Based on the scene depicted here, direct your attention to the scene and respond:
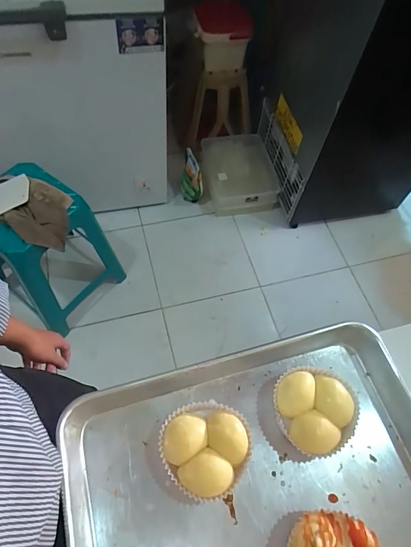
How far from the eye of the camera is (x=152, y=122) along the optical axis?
48.94 inches

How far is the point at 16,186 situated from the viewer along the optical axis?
1.012m

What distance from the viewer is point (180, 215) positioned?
1.593 m

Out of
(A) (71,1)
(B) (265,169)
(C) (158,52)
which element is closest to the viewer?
(A) (71,1)

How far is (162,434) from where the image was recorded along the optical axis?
418 mm

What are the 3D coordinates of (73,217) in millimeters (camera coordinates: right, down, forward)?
(-395, -169, 1109)

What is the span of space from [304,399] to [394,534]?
0.555ft

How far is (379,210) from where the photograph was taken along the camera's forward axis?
1.525 metres

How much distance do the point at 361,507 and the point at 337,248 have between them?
117.9 centimetres

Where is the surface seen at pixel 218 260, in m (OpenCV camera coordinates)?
(0.055, -0.055, 1.549)

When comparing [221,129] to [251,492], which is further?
[221,129]

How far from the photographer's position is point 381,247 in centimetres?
147.7

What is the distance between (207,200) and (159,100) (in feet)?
1.697

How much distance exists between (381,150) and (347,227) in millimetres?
352

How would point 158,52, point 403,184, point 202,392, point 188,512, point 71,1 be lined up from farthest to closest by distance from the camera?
point 403,184 > point 158,52 > point 71,1 > point 202,392 > point 188,512

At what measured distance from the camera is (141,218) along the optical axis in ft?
5.164

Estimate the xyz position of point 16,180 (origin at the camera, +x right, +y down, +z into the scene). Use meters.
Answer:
(-0.518, -0.255, 1.015)

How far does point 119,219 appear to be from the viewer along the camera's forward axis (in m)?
1.544

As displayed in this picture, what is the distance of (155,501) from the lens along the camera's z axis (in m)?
0.419

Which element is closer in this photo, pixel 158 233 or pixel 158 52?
pixel 158 52

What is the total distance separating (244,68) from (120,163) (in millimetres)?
600

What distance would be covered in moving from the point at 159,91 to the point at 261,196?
23.30 inches

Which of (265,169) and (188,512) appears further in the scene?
(265,169)
